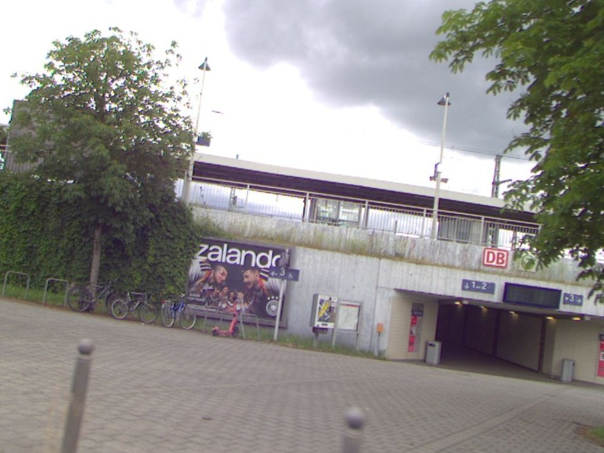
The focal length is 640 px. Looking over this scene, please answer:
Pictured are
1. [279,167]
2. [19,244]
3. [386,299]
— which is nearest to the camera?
[19,244]

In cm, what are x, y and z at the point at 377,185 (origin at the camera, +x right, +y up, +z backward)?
(431, 227, -3767)

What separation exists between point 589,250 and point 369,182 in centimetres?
2566

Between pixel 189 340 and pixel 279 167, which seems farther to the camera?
pixel 279 167

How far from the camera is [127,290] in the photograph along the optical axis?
862 inches

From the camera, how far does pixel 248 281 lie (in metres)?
23.2

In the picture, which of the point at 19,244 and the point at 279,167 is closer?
the point at 19,244

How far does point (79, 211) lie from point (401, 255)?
12.3 m

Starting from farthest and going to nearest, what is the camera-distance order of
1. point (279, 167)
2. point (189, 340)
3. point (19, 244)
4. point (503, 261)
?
point (279, 167)
point (503, 261)
point (19, 244)
point (189, 340)

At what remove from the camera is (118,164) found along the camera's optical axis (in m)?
18.5

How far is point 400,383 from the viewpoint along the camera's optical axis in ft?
44.5

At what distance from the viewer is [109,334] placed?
12921mm

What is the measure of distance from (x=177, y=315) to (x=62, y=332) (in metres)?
11.0

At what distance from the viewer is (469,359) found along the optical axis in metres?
30.0

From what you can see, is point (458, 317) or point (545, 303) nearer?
point (545, 303)

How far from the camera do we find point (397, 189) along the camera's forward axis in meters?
37.8

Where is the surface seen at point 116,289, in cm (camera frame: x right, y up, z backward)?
(-663, -217, -2225)

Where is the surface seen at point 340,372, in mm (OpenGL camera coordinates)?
(783, -2983, -13539)

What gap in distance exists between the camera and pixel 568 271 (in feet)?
86.4

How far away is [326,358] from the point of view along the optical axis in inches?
678

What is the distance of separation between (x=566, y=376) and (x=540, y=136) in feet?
56.6

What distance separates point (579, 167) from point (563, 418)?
4.41 meters

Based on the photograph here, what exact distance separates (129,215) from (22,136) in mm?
4238
